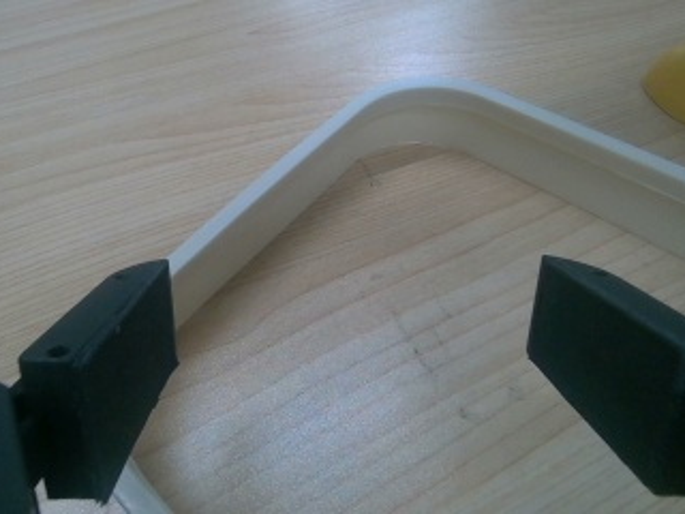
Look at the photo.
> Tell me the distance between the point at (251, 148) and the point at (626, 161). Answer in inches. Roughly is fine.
Approximately 6 in.
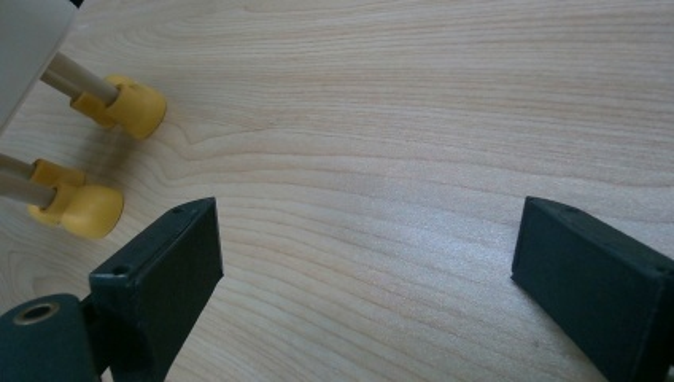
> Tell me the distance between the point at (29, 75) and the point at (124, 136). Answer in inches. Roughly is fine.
Approximately 4 in.
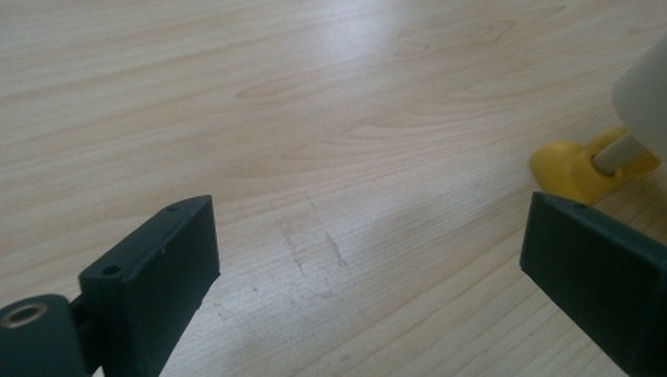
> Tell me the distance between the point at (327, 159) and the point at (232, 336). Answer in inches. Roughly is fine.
Approximately 4 in.
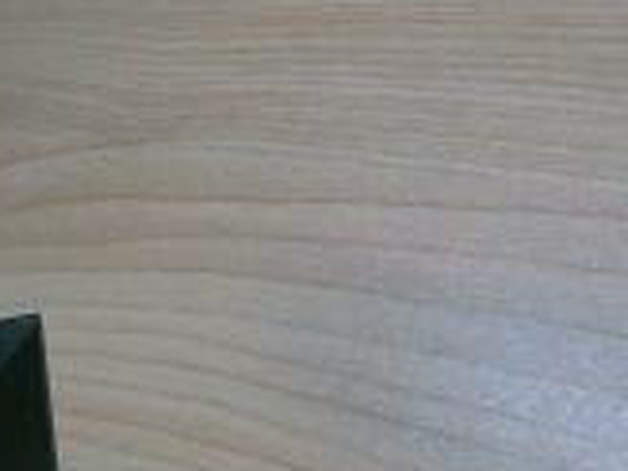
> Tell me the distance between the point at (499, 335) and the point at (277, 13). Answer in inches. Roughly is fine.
Approximately 4 in.
